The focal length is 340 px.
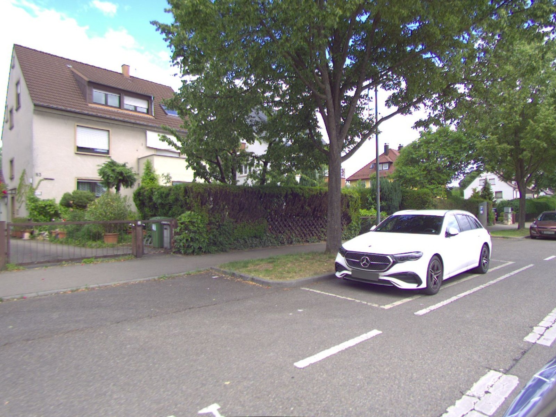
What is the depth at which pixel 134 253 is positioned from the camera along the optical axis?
993 cm

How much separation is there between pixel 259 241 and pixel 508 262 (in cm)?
743

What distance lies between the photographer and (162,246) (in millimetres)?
10752

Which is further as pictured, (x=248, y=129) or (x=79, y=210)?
(x=79, y=210)

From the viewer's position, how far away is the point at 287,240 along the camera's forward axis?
43.1 ft

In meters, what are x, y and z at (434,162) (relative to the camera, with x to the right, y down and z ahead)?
(10.04, -2.87, 22.50)

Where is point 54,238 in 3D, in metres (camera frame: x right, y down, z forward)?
(-9.76, 1.28, 14.75)

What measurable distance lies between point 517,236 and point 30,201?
2527 cm

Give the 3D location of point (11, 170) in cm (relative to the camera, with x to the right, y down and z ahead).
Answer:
(-1740, -236, 2202)

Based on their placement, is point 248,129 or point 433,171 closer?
point 248,129

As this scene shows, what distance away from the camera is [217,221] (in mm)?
10941

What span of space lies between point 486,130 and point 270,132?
17573 millimetres

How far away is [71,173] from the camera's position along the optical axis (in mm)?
18749

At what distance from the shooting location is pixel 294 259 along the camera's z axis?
29.1 feet

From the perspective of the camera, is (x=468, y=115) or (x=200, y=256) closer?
(x=200, y=256)

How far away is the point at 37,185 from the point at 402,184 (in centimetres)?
2147

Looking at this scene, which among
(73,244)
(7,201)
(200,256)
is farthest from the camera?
(7,201)

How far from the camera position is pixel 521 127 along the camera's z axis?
22.4 m

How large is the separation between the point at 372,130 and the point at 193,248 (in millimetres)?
6210

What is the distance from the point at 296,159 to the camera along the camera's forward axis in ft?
42.2

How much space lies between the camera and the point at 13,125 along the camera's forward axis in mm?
21159

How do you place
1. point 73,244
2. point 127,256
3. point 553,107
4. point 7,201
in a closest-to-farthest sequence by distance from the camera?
point 127,256, point 73,244, point 553,107, point 7,201

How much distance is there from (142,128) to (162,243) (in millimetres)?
12813
